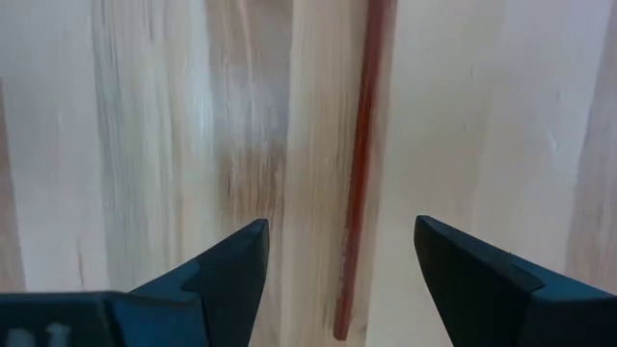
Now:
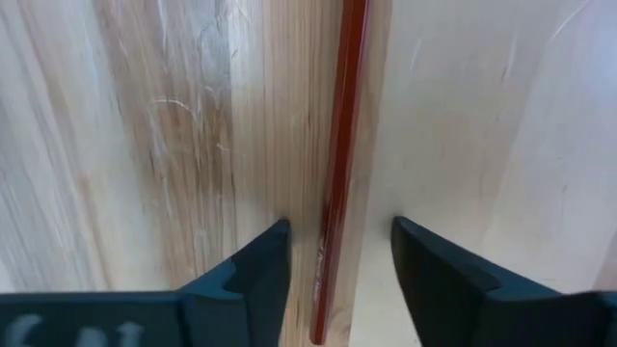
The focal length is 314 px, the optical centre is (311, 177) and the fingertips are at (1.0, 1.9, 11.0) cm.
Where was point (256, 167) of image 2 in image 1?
[299, 190]
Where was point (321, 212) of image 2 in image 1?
[344, 225]
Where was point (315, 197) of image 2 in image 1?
[341, 214]
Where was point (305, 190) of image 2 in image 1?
[332, 209]
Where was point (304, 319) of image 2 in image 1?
[329, 317]
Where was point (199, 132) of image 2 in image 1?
[263, 166]
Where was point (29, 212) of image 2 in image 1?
[138, 221]
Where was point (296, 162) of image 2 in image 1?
[327, 188]
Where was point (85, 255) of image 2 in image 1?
[167, 253]
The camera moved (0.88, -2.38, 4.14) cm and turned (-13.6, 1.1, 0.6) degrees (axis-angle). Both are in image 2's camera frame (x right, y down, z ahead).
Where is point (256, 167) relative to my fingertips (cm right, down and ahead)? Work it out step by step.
Match in image 1: (299, 190)
Lens distortion: small
Without the rotation = (299, 190) rotated by (13.6, -1.1, -0.6) degrees = (292, 115)
Shift in y = 115 − 167 = -52 px
Pixels from centre = 115 − 177 = -62 px
Depth = (focal length × move down − pixels from centre × move ahead) / shift = (314 × (-2.38) − (-62) × 4.14) / (-52) = (-747.32 − (-256.68)) / (-52) = -490.64 / (-52) = 9.4 cm
Right of the camera = (x − centre x) × depth / focal length = (256 − 311) × 9.4 / 314 = -1.6 cm
Down from the camera = (y − centre y) × depth / focal length = (167 − 177) × 9.4 / 314 = -0.3 cm
From the fingertips = (right, down, depth) − fingertips = (-1.6, -0.3, 9.4) − (1.0, 1.9, 11.0) = (-2.6, -2.2, -1.6) cm
Would closing now pinch that exact spot? no
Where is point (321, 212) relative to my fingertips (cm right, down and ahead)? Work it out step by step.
Match in image 1: (344, 225)
Lens distortion: small
Without the rotation = (344, 225) rotated by (13.6, -1.1, -0.6) degrees = (338, 150)
Shift in y = 150 − 212 = -62 px
Pixels from centre = 150 − 177 = -27 px
Depth = (focal length × move down − pixels from centre × move ahead) / shift = (314 × (-2.38) − (-27) × 4.14) / (-62) = (-747.32 − (-111.78)) / (-62) = -635.54 / (-62) = 10.3 cm
Right of the camera = (x − centre x) × depth / focal length = (321 − 311) × 10.3 / 314 = 0.3 cm
Down from the camera = (y − centre y) × depth / focal length = (212 − 177) × 10.3 / 314 = 1.1 cm
From the fingertips = (right, down, depth) − fingertips = (0.3, 1.1, 10.3) − (1.0, 1.9, 11.0) = (-0.7, -0.8, -0.7) cm
Would closing now pinch that exact spot? yes
